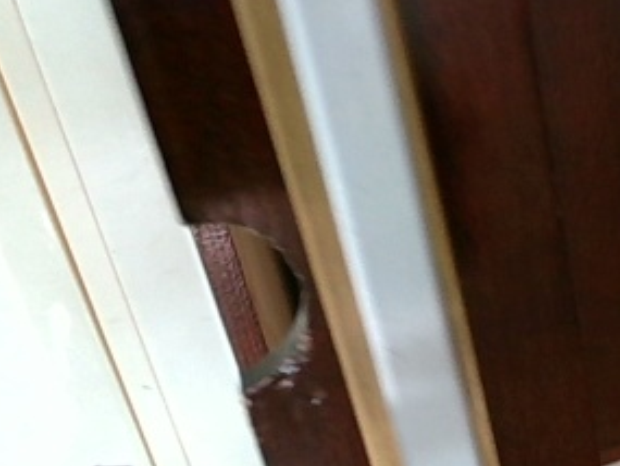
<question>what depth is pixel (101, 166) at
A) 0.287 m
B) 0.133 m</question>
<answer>A</answer>
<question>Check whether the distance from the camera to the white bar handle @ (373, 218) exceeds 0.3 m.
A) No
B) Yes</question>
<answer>A</answer>
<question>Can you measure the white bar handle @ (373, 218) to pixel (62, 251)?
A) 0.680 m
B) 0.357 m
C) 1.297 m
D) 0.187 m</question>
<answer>D</answer>
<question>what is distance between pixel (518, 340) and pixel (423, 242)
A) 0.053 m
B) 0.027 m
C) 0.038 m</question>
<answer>C</answer>
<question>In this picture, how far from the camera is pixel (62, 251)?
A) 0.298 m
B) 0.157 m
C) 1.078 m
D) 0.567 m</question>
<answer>A</answer>
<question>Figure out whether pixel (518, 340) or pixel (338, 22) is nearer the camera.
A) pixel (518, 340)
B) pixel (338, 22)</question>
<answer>B</answer>
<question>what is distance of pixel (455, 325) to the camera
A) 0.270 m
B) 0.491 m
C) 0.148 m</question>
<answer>C</answer>
